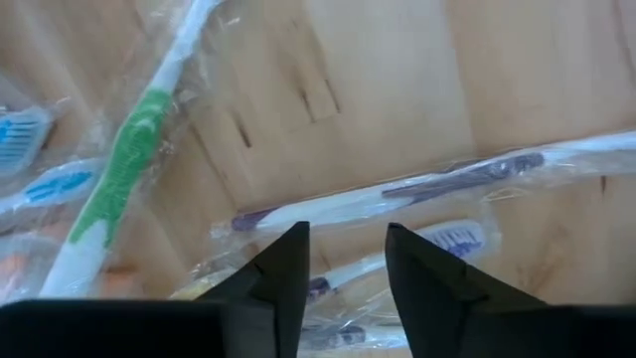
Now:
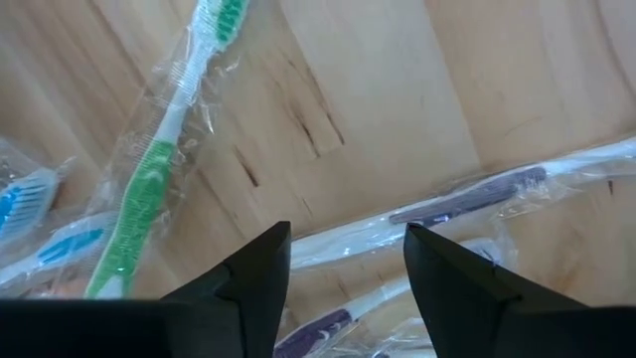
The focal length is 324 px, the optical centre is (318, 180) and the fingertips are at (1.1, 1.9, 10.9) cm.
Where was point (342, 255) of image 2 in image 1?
[329, 224]
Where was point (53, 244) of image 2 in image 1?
[41, 182]
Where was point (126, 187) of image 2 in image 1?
[117, 132]
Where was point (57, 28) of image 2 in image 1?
out of view
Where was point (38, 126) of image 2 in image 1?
[32, 62]
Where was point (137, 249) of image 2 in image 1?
[124, 196]
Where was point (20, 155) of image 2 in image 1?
[12, 89]
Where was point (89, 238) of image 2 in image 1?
[77, 180]
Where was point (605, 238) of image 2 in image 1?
[590, 233]
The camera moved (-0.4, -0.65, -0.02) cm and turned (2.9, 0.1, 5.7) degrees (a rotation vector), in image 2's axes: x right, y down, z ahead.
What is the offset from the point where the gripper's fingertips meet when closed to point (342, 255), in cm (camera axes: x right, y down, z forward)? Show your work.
In image 1: (329, 224)
Lens distortion: small
With the camera's turn undone = (329, 224) rotated by (-2.9, -0.1, -5.7) degrees = (334, 240)
Shift in y = 240 - 255 = -15 px
Pixels from centre = 240 - 180 = 60 px
Depth = (focal length * move down - pixels from centre * move ahead) / shift = (324 * (-0.65) - 60 * (-0.02)) / (-15) = (-210.6 - (-1.2)) / (-15) = -209.4 / (-15) = 14.0 cm
Right of the camera = (x - centre x) * depth / focal length = (342 - 318) * 14.0 / 324 = 1.0 cm
Down from the camera = (y - centre y) * depth / focal length = (255 - 180) * 14.0 / 324 = 3.2 cm
Offset = (right, down, depth) - fingertips = (1.0, 3.2, 14.0) - (1.1, 1.9, 10.9) = (-0.1, 1.3, 3.1) cm
Is that point where the fingertips would close? no
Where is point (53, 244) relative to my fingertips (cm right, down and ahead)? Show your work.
In image 1: (41, 182)
Lens distortion: small
With the camera's turn undone = (41, 182) rotated by (-2.9, -0.1, -5.7) degrees = (41, 226)
Shift in y = 226 - 244 = -18 px
Pixels from centre = 226 - 180 = 46 px
Depth = (focal length * move down - pixels from centre * move ahead) / shift = (324 * (-0.65) - 46 * (-0.02)) / (-18) = (-210.6 - (-0.92)) / (-18) = -209.68 / (-18) = 11.6 cm
Right of the camera = (x - centre x) * depth / focal length = (53 - 318) * 11.6 / 324 = -9.5 cm
Down from the camera = (y - centre y) * depth / focal length = (244 - 180) * 11.6 / 324 = 2.3 cm
Offset = (right, down, depth) - fingertips = (-9.5, 2.3, 11.6) - (1.1, 1.9, 10.9) = (-10.6, 0.4, 0.7) cm
Is that point where the fingertips would close? no
